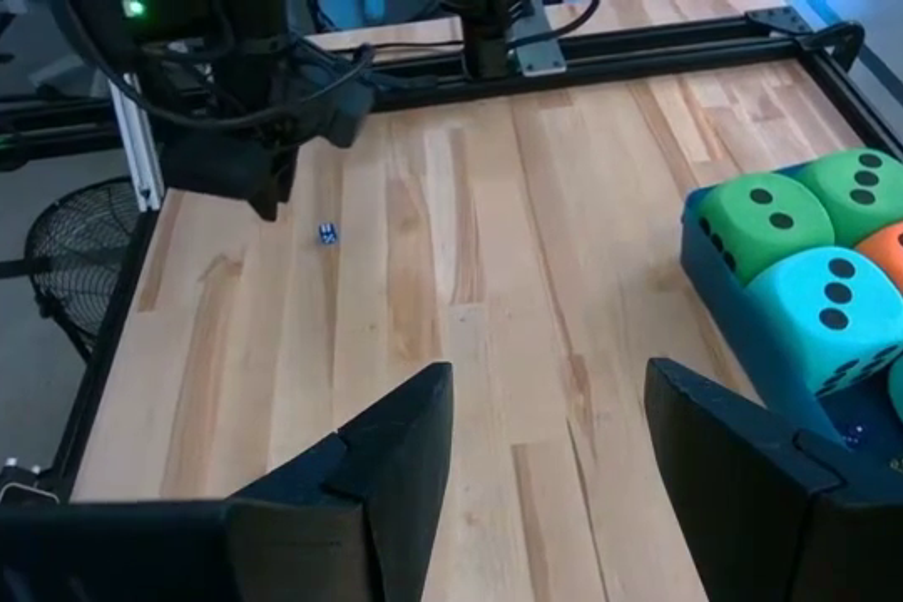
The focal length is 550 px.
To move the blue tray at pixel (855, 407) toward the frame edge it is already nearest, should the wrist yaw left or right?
left
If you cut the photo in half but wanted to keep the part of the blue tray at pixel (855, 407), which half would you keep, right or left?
right
